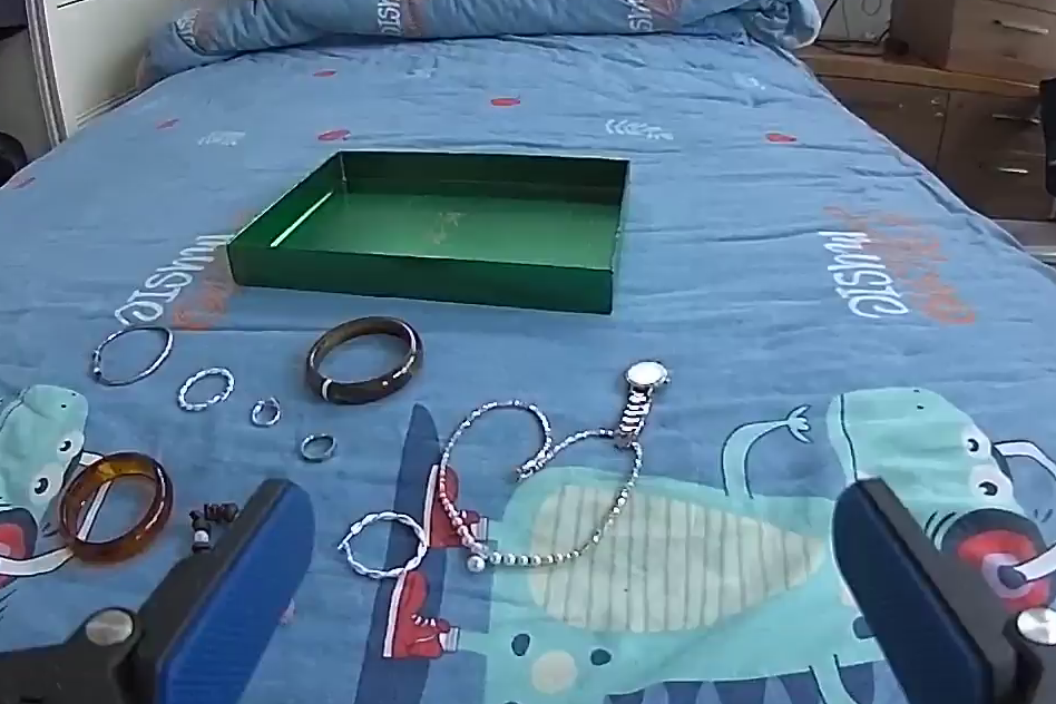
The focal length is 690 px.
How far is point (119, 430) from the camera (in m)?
0.360
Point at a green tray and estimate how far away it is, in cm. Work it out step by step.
Pixel: (374, 224)
Opposite edges: (265, 212), (619, 237)
Size in the image = √((619 − 265)² + (237 − 212)²) = 355 px
Physical size ≈ 30.9 cm
Distance from the camera = focal length × physical size ÷ size in the image = 690 × 30.9 ÷ 355 = 60.1 cm
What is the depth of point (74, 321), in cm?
45.8
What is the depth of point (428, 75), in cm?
111.9
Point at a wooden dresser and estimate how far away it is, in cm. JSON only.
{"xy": [969, 128], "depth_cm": 163.3}
